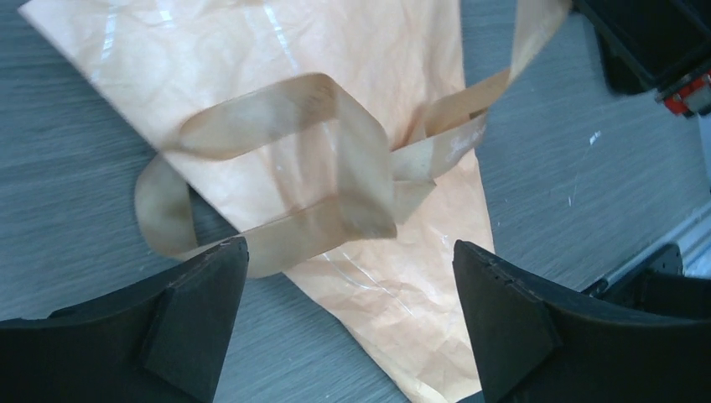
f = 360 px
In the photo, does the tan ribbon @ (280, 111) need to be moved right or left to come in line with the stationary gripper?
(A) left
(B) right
B
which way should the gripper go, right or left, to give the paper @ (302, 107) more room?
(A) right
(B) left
A
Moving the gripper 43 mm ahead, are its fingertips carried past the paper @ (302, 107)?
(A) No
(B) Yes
A
